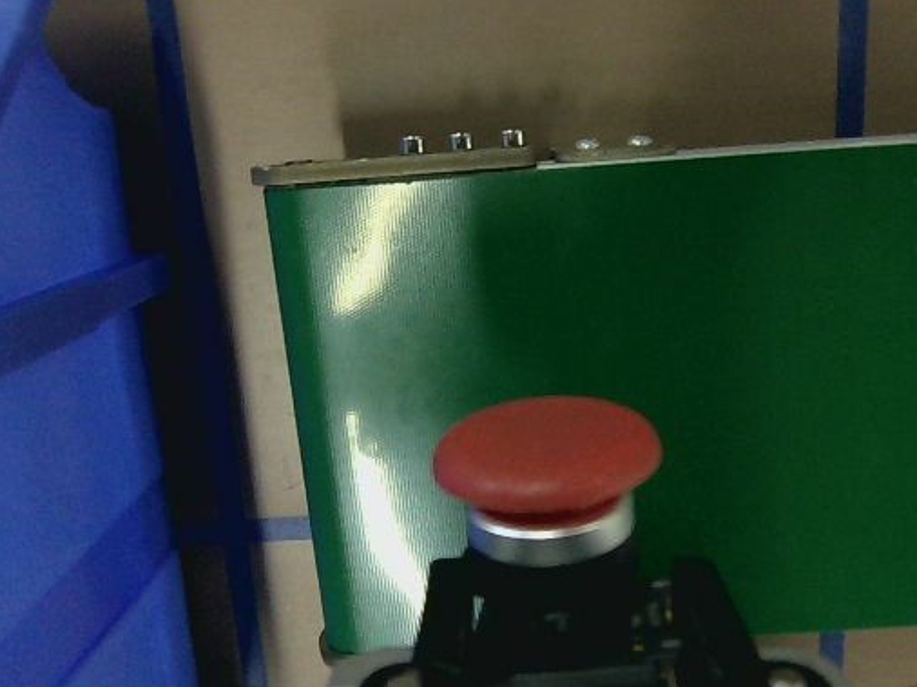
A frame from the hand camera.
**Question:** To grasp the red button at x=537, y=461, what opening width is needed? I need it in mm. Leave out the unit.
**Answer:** 39

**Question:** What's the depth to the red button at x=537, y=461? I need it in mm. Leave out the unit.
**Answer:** 139

